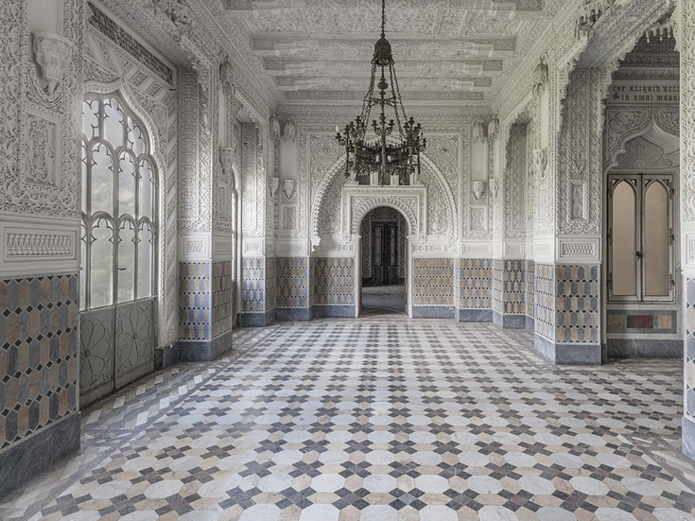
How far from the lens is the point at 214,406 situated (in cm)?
397

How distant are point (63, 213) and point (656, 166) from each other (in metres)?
6.25

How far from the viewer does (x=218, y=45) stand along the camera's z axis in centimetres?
568

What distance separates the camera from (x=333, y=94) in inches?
323

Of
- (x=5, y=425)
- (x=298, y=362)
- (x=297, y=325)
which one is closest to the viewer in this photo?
(x=5, y=425)

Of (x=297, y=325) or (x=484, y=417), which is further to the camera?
(x=297, y=325)

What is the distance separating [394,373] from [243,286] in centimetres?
393

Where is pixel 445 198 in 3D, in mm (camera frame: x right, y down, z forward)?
(1923, -1210, 8752)

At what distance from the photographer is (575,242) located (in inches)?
207

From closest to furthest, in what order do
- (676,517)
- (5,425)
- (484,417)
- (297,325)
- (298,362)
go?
(676,517) < (5,425) < (484,417) < (298,362) < (297,325)

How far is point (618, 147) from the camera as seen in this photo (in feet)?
17.6

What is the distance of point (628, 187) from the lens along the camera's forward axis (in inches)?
219

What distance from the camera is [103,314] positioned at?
14.2 ft

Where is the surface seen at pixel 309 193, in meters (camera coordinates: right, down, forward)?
(-0.69, -1.27, 8.71)

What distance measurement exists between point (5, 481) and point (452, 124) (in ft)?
26.2

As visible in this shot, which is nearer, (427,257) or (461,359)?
(461,359)

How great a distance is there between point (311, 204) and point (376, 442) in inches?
241

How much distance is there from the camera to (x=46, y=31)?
271 cm

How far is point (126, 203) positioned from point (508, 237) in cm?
592

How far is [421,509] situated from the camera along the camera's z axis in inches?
91.4

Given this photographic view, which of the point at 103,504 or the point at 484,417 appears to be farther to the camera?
the point at 484,417

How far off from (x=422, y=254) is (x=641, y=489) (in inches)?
262

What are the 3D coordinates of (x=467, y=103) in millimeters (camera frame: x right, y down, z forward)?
(2197, -2854, 8177)
